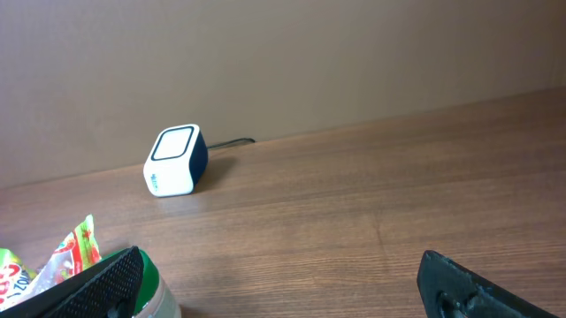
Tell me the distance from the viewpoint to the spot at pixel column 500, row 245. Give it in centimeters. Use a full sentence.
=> By my estimate, the spot at pixel column 500, row 245 is 27.9 centimeters from the camera.
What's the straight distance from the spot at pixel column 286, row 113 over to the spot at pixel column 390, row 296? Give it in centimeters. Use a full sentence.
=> The real-world distance between the spot at pixel column 286, row 113 and the spot at pixel column 390, row 296 is approximately 41.4 centimeters.
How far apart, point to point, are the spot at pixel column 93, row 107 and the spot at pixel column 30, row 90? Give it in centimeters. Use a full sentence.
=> In the real scene, the spot at pixel column 93, row 107 and the spot at pixel column 30, row 90 are separated by 13.2 centimeters, point to point.
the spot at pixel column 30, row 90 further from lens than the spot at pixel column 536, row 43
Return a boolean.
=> True
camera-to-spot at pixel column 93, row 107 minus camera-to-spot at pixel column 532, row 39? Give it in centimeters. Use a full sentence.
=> How much farther the spot at pixel column 93, row 107 is than the spot at pixel column 532, row 39 from the camera: 11.3 centimeters.
